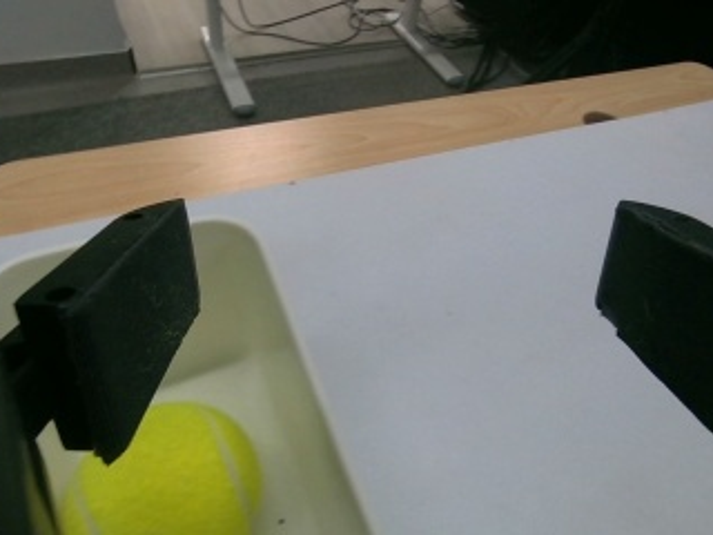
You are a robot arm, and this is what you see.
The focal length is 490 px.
1. Distance of the bin @ column 286, row 335 from the lens? A rough figure will do.
17 cm
2. Distance of the bin @ column 286, row 335 relative to the spot at pixel column 662, row 221? A rough figure will do.
12 cm
3. Where along the depth axis is the spot at pixel column 540, row 210, counting from the camera? A rough figure will do.
36 cm
